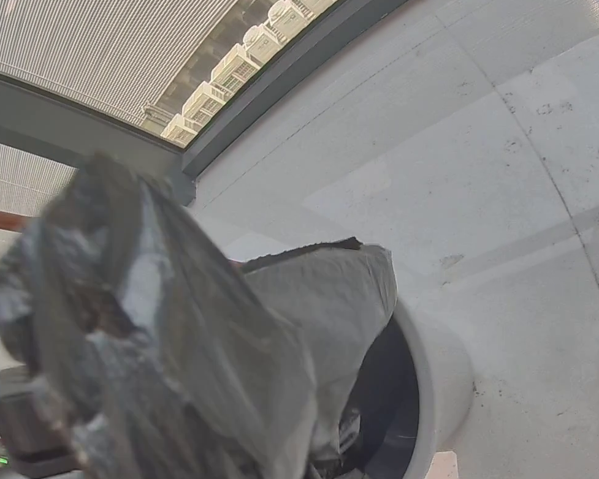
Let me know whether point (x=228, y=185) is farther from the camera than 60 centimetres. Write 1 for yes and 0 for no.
1
